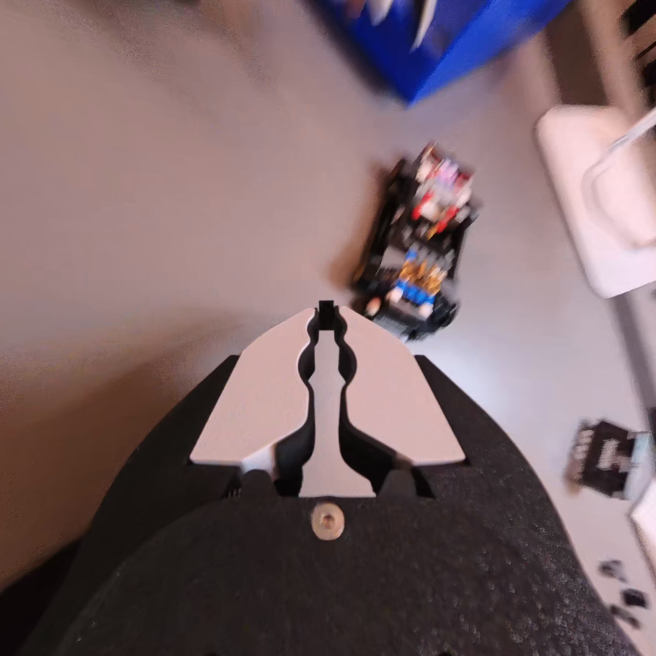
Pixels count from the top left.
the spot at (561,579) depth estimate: 46 mm
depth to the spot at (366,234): 222 mm
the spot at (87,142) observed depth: 168 mm
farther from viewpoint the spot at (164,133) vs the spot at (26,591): the spot at (164,133)
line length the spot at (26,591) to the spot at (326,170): 292 mm
